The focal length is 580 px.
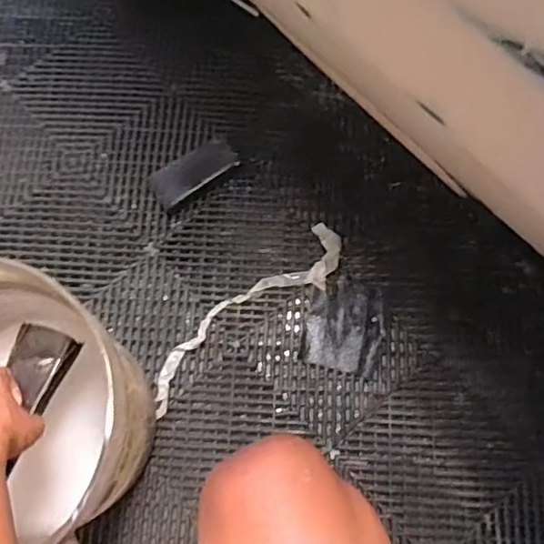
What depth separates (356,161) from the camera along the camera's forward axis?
938 millimetres

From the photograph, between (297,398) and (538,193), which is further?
(297,398)

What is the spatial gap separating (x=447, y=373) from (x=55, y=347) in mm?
535

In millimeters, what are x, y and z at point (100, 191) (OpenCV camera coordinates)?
(-276, -129, 928)

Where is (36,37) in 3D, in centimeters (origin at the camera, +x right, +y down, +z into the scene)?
(-41.5, -41.3, 101.8)

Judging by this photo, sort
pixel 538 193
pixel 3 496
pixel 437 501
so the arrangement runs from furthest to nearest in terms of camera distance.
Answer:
pixel 437 501 > pixel 538 193 > pixel 3 496

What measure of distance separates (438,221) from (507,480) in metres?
0.39

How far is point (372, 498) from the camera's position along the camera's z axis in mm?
786

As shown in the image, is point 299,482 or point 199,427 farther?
point 199,427

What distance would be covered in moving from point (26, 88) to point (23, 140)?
101mm

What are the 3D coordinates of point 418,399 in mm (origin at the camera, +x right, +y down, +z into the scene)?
(209, 183, 826)

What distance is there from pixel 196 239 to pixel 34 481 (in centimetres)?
40.7

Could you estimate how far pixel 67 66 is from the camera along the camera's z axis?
1.00 metres

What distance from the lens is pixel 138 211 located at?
3.001ft

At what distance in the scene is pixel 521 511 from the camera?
2.553 ft

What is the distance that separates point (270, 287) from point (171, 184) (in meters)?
0.23

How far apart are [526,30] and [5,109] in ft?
2.79

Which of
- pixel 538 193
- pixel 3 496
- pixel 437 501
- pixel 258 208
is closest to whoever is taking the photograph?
pixel 3 496

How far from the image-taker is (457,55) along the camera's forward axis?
1.579 feet

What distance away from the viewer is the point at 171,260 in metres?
0.89

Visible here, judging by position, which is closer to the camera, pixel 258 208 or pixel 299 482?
pixel 299 482

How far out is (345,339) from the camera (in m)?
0.85

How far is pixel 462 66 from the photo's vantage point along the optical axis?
19.14 inches
